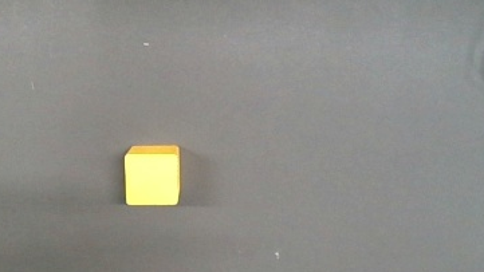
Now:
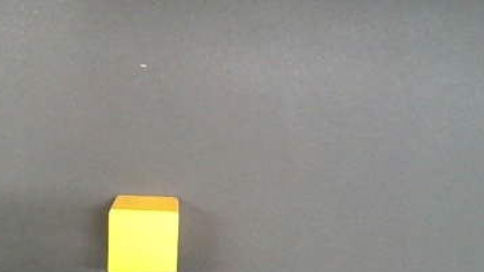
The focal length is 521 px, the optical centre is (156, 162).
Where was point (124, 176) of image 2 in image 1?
[135, 130]
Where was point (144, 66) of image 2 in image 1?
[146, 44]
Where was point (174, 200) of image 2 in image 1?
[176, 147]
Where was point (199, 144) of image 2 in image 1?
[192, 103]
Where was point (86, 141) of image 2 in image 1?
[105, 105]
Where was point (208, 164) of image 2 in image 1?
[200, 118]
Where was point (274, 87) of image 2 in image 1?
[249, 55]
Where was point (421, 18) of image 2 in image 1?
out of view
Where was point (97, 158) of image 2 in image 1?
[114, 118]
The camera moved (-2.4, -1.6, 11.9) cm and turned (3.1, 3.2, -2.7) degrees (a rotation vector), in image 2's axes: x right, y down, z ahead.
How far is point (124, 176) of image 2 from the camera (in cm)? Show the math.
Same point in image 1: (135, 130)
Lens distortion: small
With the camera's turn undone = (135, 130) rotated by (-3.1, -3.2, 2.7) degrees = (107, 157)
Shift in y = 157 - 176 = -19 px
Pixels from centre = 157 - 162 = -5 px
Depth = (focal length * move down - pixels from centre * move ahead) / shift = (521 * (-1.6) - (-5) * 11.9) / (-19) = (-833.6 - (-59.5)) / (-19) = -774.1 / (-19) = 40.7 cm
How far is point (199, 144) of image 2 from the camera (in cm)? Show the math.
Same point in image 1: (192, 103)
Lens distortion: small
With the camera's turn undone = (192, 103) rotated by (-3.1, -3.2, 2.7) degrees = (165, 133)
Shift in x = 165 - 199 = -34 px
Pixels from centre = 165 - 156 = 9 px
Depth = (focal length * move right - pixels from centre * move ahead) / shift = (521 * (-2.4) - 9 * 11.9) / (-34) = (-1250.4 - 107.1) / (-34) = -1357.5 / (-34) = 39.9 cm
